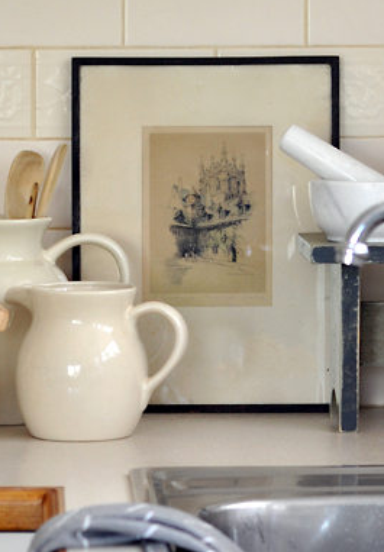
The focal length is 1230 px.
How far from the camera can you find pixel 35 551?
991 millimetres

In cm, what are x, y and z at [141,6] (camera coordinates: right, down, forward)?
(-7, -36, 163)

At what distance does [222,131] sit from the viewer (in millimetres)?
1627

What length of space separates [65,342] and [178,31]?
480mm

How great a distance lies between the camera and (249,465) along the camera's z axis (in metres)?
1.34

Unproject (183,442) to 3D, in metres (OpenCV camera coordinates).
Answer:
(-0.01, 0.20, 1.45)

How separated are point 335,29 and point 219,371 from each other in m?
0.48

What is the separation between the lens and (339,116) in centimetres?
164

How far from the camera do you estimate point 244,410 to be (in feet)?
5.34

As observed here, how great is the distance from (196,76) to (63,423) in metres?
0.51

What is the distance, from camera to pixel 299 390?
1628 mm

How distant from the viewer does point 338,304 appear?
1.53m

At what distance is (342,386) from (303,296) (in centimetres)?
17

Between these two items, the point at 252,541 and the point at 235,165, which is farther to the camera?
the point at 235,165

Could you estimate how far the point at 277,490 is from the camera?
48.9 inches

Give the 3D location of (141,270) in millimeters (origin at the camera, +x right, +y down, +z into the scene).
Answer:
(-67, -8, 1631)

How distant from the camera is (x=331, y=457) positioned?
1.39 m

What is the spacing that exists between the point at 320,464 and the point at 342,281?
245mm

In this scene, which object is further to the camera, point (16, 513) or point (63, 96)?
point (63, 96)

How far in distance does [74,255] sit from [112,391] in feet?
0.86

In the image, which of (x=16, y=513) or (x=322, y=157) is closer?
(x=16, y=513)
